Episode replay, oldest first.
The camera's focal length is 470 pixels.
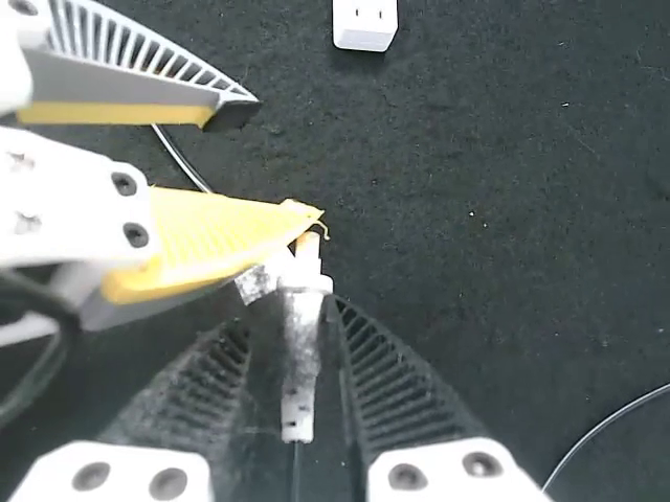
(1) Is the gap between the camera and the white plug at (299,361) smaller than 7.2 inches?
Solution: yes
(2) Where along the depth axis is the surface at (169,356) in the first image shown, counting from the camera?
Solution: 8.1 inches
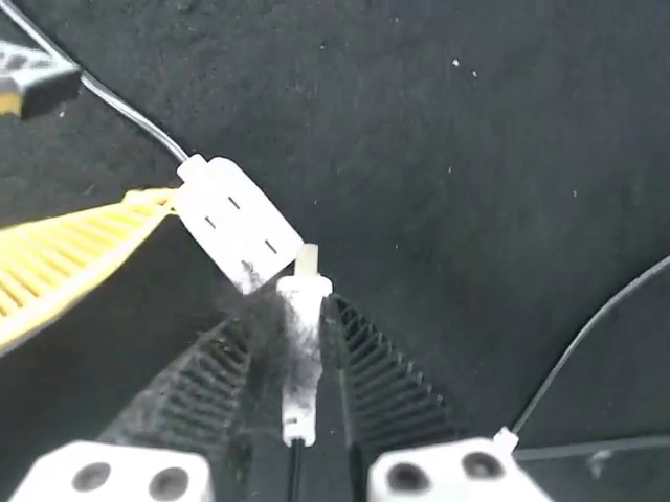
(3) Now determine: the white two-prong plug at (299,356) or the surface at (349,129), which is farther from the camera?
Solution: the surface at (349,129)
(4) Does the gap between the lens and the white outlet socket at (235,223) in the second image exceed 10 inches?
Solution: no
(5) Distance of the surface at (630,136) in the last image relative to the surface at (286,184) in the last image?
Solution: 5.6 inches
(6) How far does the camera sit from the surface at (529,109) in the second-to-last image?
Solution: 10.2 inches
